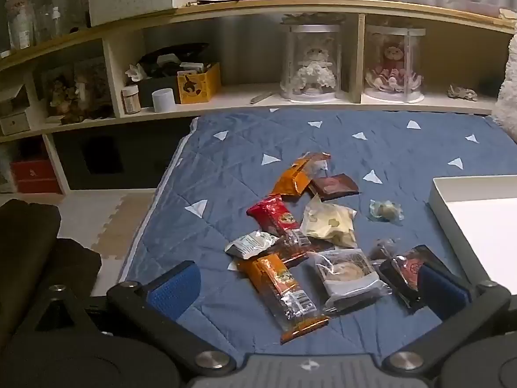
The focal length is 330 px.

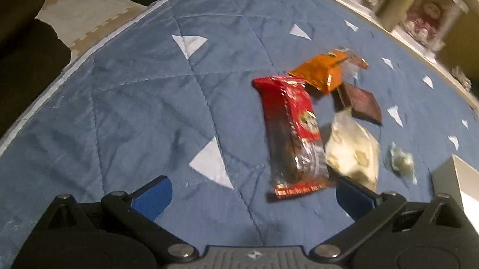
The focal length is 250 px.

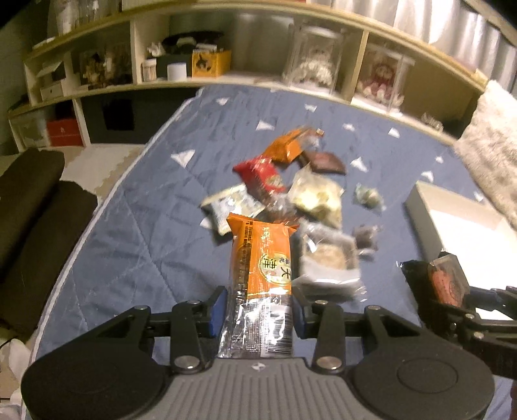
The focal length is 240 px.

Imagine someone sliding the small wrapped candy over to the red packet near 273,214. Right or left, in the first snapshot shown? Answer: left
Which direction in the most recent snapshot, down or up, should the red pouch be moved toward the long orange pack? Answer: down
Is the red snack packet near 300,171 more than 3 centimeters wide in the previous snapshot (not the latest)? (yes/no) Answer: Yes
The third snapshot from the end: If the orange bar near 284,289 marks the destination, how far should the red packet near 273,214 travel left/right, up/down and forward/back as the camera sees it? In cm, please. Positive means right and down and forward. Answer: [+2.4, +7.9, -11.3]
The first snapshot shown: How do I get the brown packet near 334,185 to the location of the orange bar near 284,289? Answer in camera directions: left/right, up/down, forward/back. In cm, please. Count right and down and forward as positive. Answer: [-7.4, +12.2, -20.4]
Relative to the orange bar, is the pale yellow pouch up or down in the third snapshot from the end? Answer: up
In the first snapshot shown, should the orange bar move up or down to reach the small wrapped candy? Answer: up
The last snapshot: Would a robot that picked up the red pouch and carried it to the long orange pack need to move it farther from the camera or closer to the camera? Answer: closer
